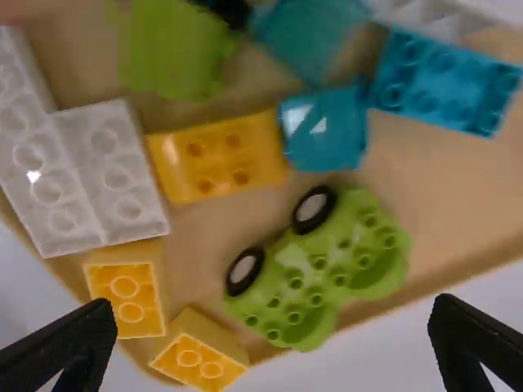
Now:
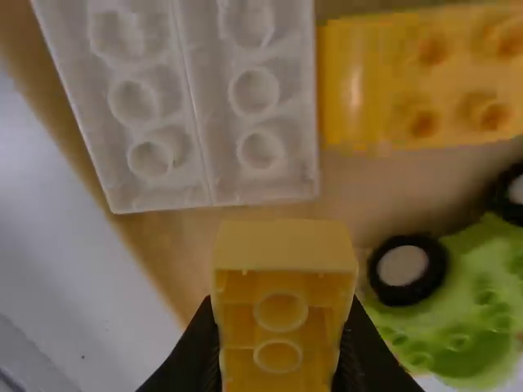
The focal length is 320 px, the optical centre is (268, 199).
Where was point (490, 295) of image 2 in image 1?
[298, 282]
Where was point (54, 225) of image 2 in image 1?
[6, 275]
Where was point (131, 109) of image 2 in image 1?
[44, 194]
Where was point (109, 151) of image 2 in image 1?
[34, 220]
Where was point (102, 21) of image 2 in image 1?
[19, 150]
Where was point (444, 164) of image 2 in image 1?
[259, 200]
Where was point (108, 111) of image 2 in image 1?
[30, 197]
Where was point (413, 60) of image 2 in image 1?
[192, 151]
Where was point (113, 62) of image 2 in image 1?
[29, 170]
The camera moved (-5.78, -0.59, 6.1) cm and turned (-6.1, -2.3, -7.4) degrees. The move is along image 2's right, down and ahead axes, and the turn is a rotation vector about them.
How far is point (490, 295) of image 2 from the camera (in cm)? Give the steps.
Same point in image 1: (298, 282)
Lens distortion: small
Corrected for the turn = (298, 282) rotated by (6.1, 2.3, 7.4) degrees = (302, 251)
Shift in x = 302 - 490 = -188 px
Pixels from centre = 302 - 268 = 34 px
Depth = (focal length * move right - pixels from centre * move ahead) / shift = (320 * (-5.78) - 34 * 6.1) / (-188) = (-1849.6 - 207.4) / (-188) = -2057 / (-188) = 10.9 cm
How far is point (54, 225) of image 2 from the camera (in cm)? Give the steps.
Same point in image 1: (6, 275)
Lens distortion: small
Corrected for the turn = (6, 275) rotated by (6.1, 2.3, 7.4) degrees = (25, 206)
Shift in x = 25 - 54 = -29 px
Pixels from centre = 25 - 268 = -243 px
Depth = (focal length * move right - pixels from centre * move ahead) / shift = (320 * (-5.78) - (-243) * 6.1) / (-29) = (-1849.6 - (-1482.3)) / (-29) = -367.3 / (-29) = 12.7 cm
